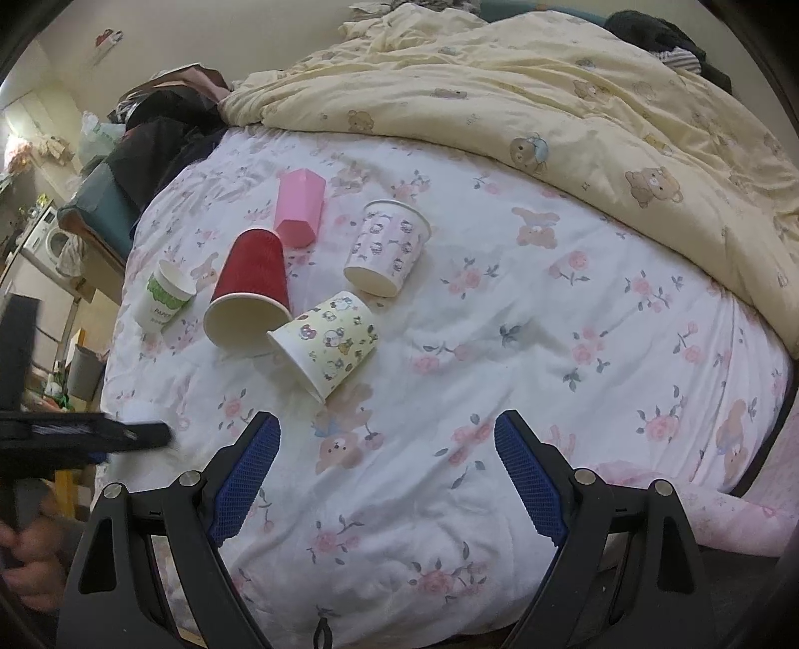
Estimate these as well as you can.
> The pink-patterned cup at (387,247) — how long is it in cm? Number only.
8.9
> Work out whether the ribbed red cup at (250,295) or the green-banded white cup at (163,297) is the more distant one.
green-banded white cup
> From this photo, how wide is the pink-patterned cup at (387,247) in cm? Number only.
5.9
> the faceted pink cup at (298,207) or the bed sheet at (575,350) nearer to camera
bed sheet
